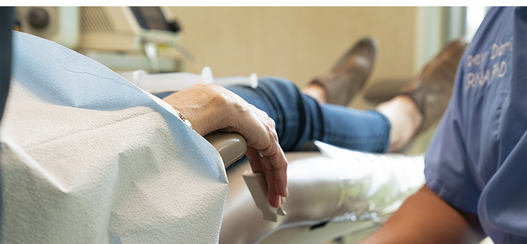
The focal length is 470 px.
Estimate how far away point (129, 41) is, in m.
1.245
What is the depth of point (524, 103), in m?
0.565
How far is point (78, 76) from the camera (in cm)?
45.9
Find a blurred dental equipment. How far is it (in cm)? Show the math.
Location: (111, 34)
Opposite edges: (15, 15), (195, 59)
Apparent size = √((195 − 15)² + (59 − 15)²) = 185 px
True size ≈ 49.7 cm
Distance = focal length × true size / apparent size = 470 × 49.7 / 185 = 126.3 cm
